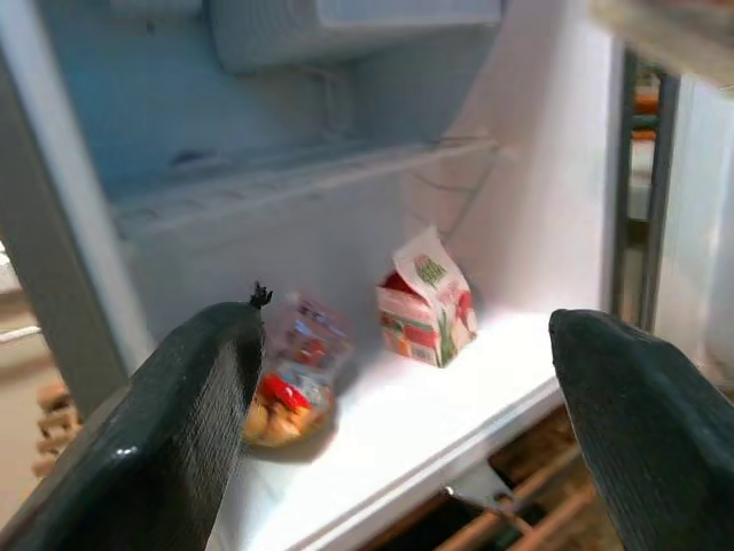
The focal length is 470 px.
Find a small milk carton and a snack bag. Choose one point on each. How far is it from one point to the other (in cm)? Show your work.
Small milk carton: pixel (424, 299), depth ≈ 39.5 cm
Snack bag: pixel (312, 347), depth ≈ 37.9 cm
Offset in the image plane ≈ 10.1 cm
Depth offset = 39.5 - 37.9 = 1.6 cm
Total distance = √(offset in the image plane² + depth offset²) = √(10.1² + 1.6²) = 10.2 cm
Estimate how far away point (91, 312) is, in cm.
18.3
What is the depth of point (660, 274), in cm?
36.4
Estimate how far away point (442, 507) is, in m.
0.345
